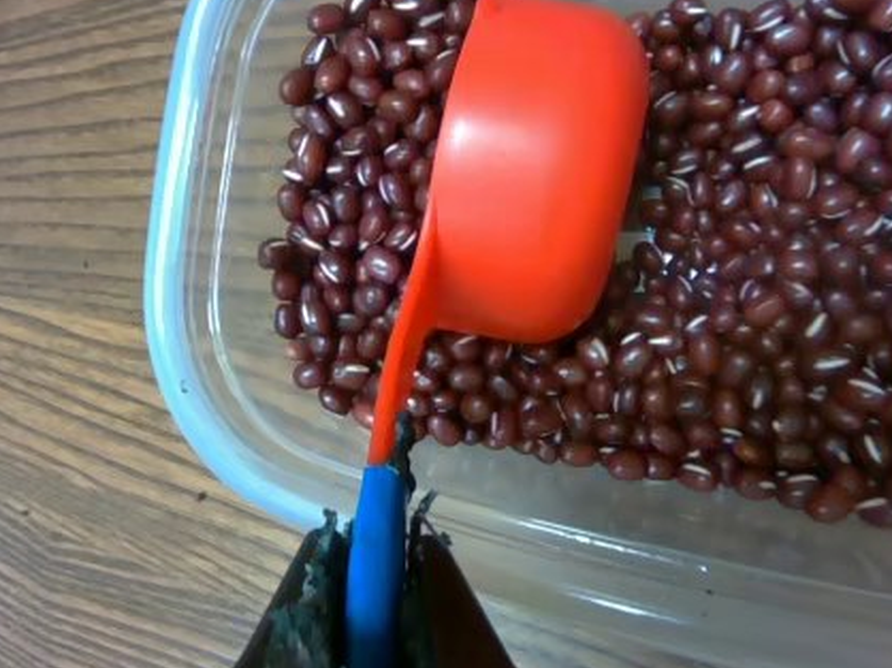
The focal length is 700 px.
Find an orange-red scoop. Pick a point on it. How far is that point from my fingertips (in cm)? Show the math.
Where the fingertips would meet: at (396, 569), depth ≈ 9.5 cm
Orange-red scoop: at (543, 122), depth ≈ 10.4 cm
Forward = object depth - fingertip depth = 10.4 - 9.5 = 0.9 cm
Right of the fingertips ≈ 2.2 cm
Down from the fingertips ≈ -6.4 cm
Distance = √(forward² + right² + down²) = √(0.9² + 2.2² + (-6.4)²) = 6.8 cm
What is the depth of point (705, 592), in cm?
15.0
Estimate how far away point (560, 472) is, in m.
0.164
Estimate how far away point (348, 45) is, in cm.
13.5
